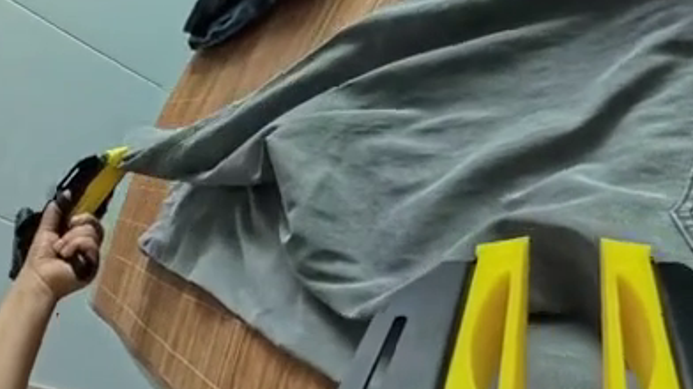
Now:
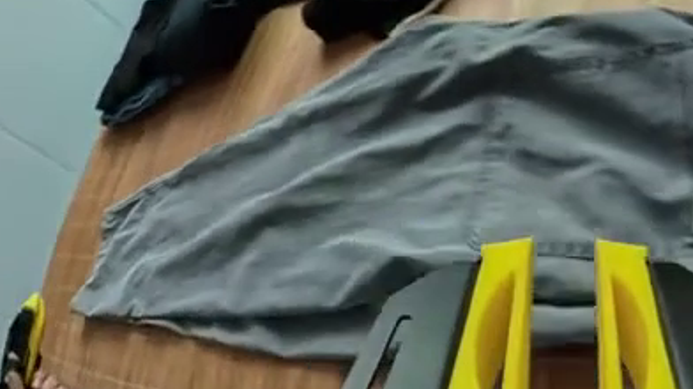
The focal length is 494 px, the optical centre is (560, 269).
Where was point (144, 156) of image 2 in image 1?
[230, 79]
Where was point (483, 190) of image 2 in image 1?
[678, 171]
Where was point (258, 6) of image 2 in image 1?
out of view
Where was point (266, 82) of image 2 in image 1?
out of view
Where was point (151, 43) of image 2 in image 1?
out of view
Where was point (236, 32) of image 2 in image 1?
out of view
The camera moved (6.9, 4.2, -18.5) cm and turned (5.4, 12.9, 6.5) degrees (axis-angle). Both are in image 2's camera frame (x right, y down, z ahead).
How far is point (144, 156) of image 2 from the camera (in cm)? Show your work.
Same point in image 1: (230, 79)
Lens distortion: too large to triangulate
Depth ≈ 79.1 cm
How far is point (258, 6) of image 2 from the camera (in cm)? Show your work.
Same point in image 1: out of view, so can't triangulate
Depth ≈ 76.8 cm
